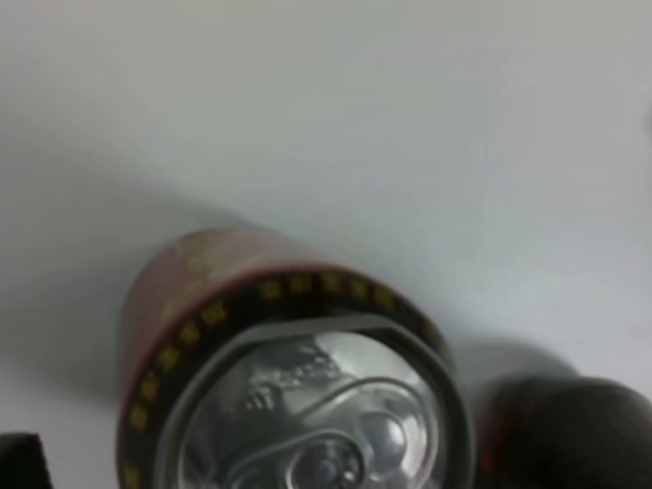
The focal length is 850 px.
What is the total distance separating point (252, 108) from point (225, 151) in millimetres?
14

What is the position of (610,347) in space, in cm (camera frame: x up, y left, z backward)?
(-3.2, -8.8, -26.1)

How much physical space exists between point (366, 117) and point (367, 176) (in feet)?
0.055

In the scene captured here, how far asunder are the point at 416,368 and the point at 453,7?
0.141 metres

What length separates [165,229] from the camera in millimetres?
231

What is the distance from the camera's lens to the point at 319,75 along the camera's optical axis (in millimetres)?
238

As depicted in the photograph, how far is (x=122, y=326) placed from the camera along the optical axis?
214 millimetres

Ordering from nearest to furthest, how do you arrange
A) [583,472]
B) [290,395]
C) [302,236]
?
1. [290,395]
2. [583,472]
3. [302,236]

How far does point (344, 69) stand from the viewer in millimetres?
239

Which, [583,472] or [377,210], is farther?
[377,210]

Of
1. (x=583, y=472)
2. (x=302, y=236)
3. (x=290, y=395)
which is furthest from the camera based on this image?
(x=302, y=236)

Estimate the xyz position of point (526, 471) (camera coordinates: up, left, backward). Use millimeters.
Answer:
(-59, -52, -221)

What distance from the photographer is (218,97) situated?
0.762ft

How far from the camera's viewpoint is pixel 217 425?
0.131m

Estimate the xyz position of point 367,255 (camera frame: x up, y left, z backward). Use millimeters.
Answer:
(-3, -12, -243)

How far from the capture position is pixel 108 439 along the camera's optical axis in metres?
0.231

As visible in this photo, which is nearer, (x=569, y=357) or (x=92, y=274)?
(x=92, y=274)

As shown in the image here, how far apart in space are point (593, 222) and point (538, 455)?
0.252 ft

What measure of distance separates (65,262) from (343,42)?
0.314ft

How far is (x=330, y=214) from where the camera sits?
0.241 m

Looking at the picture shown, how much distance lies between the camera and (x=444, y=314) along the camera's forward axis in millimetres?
249

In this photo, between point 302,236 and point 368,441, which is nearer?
point 368,441

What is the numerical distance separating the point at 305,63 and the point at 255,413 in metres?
0.130
